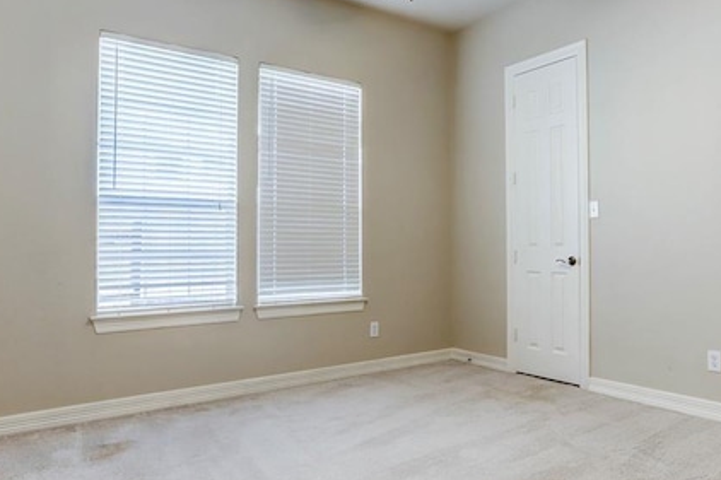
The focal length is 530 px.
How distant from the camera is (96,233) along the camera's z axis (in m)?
3.47

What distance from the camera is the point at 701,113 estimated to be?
10.3 ft

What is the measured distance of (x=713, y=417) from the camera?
296cm

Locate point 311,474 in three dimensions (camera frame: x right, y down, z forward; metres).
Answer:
(-0.22, 1.08, 2.45)

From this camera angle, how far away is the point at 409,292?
4.74 metres

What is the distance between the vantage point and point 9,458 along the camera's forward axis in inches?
109

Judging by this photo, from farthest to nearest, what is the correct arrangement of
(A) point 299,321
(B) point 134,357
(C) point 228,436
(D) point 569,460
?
1. (A) point 299,321
2. (B) point 134,357
3. (C) point 228,436
4. (D) point 569,460

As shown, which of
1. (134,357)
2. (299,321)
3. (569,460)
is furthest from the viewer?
(299,321)

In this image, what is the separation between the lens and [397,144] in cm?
472

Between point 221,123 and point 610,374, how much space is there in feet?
10.7

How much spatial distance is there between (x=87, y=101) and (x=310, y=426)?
2376 millimetres

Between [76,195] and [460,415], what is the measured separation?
2.69 metres

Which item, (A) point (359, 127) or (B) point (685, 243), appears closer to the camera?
(B) point (685, 243)

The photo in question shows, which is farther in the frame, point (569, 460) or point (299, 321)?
point (299, 321)

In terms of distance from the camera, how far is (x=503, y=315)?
14.7 ft

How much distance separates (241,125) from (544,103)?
2.31 metres

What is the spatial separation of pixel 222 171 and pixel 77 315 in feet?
4.25

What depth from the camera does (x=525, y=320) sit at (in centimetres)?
424

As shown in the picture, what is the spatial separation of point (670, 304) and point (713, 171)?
86 cm

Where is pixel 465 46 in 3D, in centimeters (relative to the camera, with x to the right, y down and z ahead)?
(98, -177, 492)

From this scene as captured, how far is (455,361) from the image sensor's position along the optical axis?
480 cm

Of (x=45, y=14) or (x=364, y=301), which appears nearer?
(x=45, y=14)

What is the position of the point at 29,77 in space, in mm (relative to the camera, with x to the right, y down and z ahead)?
(-1883, -927, 3329)
